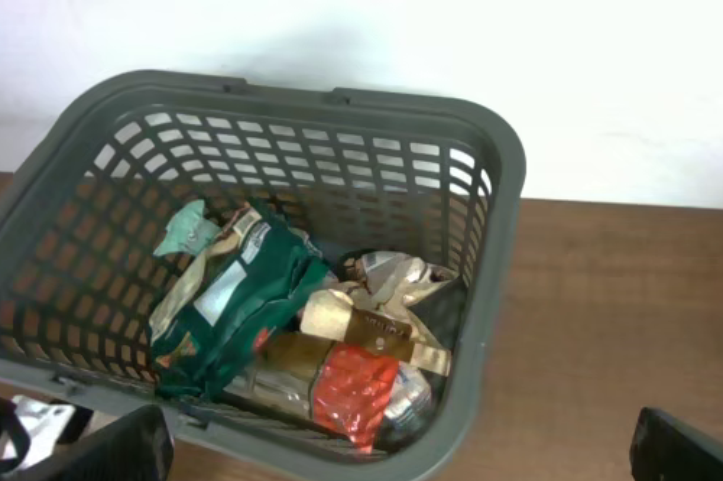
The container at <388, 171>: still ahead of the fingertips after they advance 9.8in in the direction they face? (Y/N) Y
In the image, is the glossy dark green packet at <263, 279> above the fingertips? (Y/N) Y.
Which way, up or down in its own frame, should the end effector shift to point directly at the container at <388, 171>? Move the gripper down.
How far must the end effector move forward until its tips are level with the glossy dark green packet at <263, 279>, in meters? Around 0.323m forward.
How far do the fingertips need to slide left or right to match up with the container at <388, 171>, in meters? About 0.017m left, I think.
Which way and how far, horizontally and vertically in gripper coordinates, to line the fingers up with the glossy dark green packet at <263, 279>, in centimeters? Go 13.3cm left and 13.1cm down.
